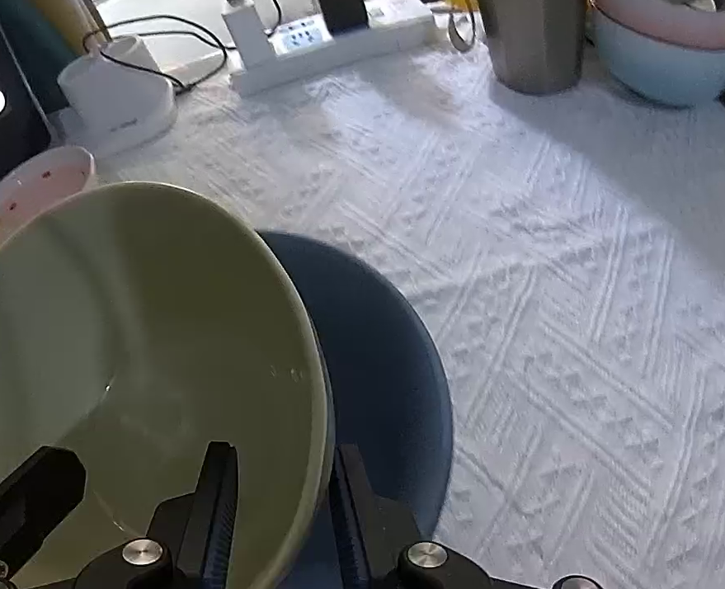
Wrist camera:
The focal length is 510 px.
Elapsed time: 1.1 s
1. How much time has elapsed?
The elapsed time is 1.1 s.
2. How far away from the viewer does the spot @ (x=386, y=362) sit? I need it in metres.
0.159 m
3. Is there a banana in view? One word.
No
4. The spot @ (x=31, y=189) farther than the pale green bowl @ (x=122, y=321) by? I need it in metres.
0.183 m
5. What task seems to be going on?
Gripping a bowl by its rim
6. Point (x=84, y=329): less than 0.3 m from camera? Yes or no?
yes
7. Which of the two, point (x=57, y=172) or point (x=182, y=80), is further from the camera?
point (x=182, y=80)
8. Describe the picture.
A black gripper holds the rim of a pale green bowl over a blue plate on a white textured tablecloth, with other bowls, a metal cup and a power strip behind.
